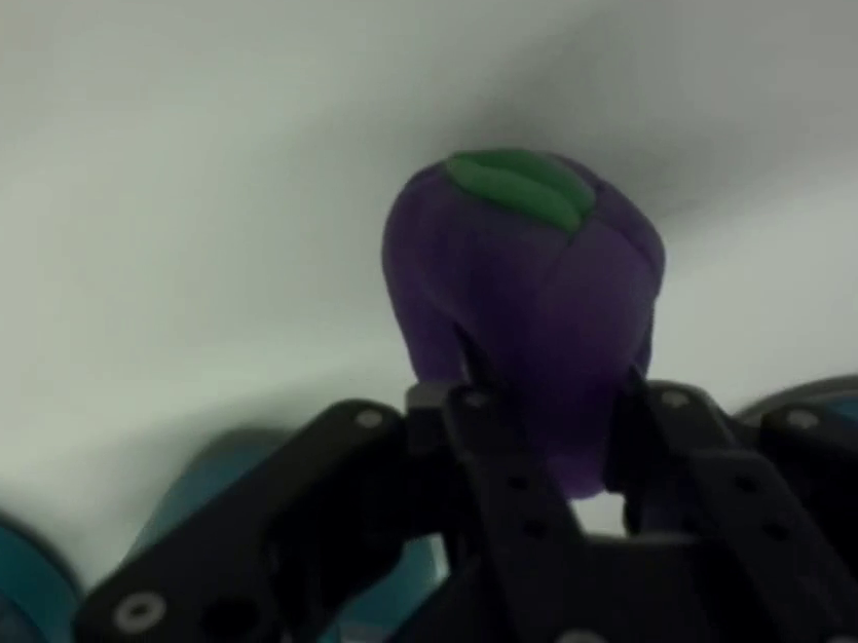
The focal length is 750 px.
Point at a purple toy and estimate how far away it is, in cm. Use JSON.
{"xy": [526, 273], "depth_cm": 14.1}
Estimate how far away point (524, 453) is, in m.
0.105
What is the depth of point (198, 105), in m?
0.224
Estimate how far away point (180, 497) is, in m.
0.265
